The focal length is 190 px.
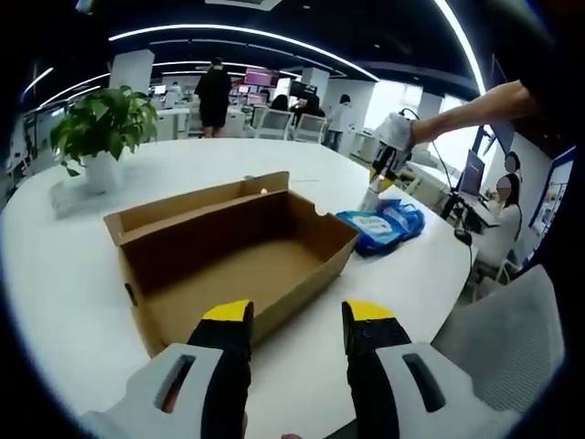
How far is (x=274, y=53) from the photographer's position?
13.714 feet

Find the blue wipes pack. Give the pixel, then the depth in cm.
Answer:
[377,225], 41.8 cm

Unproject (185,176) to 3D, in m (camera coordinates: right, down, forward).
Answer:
(-0.346, -0.121, 0.500)

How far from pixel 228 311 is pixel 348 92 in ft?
22.863

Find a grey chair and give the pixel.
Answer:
(498, 320)

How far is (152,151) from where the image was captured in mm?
650

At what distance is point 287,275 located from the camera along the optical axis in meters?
0.292

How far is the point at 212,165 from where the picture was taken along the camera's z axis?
61.1cm

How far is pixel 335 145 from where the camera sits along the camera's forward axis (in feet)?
12.422

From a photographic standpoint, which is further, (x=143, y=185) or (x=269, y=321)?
(x=143, y=185)

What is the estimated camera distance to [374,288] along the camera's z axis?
0.999 feet

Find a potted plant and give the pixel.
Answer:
(101, 129)

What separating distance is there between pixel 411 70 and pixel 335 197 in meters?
4.880

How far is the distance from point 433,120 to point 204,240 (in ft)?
1.640

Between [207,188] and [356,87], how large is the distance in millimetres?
6621

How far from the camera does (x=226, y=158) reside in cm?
68.6

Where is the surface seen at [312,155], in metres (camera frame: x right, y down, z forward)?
(0.065, -0.327, 0.979)

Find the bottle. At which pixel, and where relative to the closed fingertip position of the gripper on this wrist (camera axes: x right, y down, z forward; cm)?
(370,196), offset (18.6, -10.5, 35.0)

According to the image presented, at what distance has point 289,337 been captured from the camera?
8.21 inches

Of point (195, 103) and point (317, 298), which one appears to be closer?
point (317, 298)

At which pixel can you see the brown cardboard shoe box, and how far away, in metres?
(239, 249), 0.315 metres

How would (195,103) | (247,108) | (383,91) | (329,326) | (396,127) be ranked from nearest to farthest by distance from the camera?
1. (329,326)
2. (396,127)
3. (195,103)
4. (247,108)
5. (383,91)
